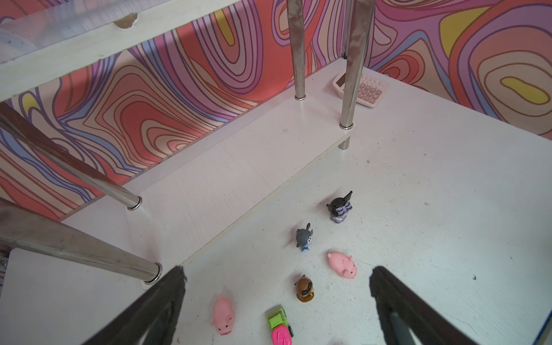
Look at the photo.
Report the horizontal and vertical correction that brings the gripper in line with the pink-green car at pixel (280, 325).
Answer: right by 0.5cm; down by 22.6cm
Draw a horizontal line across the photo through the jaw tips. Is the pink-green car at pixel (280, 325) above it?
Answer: no
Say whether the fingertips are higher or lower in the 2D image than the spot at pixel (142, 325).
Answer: higher
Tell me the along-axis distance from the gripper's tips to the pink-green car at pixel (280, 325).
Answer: 9.1cm
